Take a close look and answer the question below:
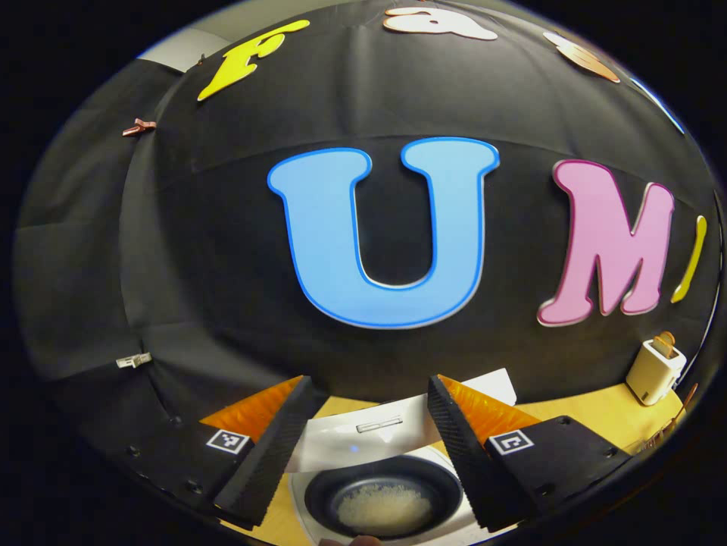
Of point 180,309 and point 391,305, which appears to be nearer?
point 391,305

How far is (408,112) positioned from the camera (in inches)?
10.60

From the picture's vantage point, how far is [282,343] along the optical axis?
1.566ft

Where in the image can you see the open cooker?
(384, 486)

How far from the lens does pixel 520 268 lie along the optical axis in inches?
12.15

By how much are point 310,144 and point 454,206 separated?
237 millimetres

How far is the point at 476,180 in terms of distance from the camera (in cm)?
27.8

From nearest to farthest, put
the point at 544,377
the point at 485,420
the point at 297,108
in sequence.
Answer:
1. the point at 485,420
2. the point at 297,108
3. the point at 544,377

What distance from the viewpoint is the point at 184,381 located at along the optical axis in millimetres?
463

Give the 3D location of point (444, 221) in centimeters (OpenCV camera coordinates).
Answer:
(11.0, -8.1, 31.0)

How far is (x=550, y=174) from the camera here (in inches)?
9.49

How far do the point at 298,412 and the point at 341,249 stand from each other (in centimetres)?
27.7

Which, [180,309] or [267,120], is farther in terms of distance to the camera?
[180,309]

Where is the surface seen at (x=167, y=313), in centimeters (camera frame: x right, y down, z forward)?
(-49.0, 11.0, 45.2)

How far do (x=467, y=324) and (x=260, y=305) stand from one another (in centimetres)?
38.2

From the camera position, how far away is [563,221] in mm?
261

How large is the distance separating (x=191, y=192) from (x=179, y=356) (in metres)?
0.459

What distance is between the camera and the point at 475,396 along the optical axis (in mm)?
106
